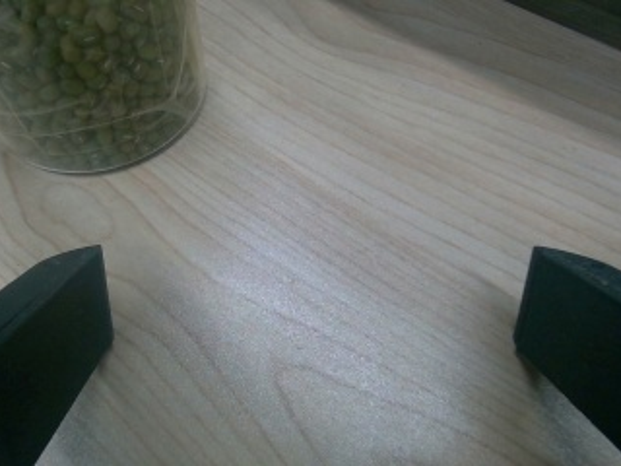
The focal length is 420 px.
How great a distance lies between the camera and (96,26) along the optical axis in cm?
6.4

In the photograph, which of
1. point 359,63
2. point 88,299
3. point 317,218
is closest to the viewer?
point 88,299

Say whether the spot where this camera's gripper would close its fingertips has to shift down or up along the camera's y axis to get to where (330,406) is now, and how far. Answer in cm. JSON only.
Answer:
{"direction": "down", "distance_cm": 2.2}

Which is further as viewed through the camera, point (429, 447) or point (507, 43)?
point (507, 43)

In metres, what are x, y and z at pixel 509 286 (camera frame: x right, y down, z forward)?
(0.037, 0.010, 0.081)

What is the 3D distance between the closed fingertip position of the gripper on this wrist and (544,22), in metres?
0.090

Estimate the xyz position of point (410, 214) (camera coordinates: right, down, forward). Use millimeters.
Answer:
(20, -4, 88)

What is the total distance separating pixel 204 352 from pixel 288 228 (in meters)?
0.029

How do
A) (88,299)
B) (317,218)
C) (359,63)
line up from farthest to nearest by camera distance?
(359,63) > (317,218) > (88,299)

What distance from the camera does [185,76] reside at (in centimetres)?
8.5

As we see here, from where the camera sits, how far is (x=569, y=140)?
9.9cm

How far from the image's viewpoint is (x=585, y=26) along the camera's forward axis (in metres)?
0.118

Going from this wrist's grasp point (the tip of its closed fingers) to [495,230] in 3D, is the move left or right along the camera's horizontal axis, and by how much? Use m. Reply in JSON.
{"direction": "right", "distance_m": 0.037}

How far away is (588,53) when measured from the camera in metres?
0.113

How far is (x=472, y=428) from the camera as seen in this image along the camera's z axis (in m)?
0.069

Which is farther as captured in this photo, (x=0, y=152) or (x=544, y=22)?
(x=544, y=22)

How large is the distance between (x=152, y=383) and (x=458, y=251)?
61mm

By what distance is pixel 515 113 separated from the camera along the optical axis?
0.336 feet

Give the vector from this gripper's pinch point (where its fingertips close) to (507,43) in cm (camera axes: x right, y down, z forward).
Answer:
(5.2, -5.6, 0.2)

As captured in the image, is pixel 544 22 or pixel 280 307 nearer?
pixel 280 307

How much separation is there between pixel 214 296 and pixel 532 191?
0.226 ft

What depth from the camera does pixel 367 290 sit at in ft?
0.261

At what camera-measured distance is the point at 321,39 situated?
0.112 metres

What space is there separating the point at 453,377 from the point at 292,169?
0.051m

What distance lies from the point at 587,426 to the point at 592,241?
3.5 cm

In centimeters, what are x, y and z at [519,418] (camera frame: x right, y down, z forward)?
(3.3, 3.0, 7.0)

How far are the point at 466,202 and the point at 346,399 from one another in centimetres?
4.7
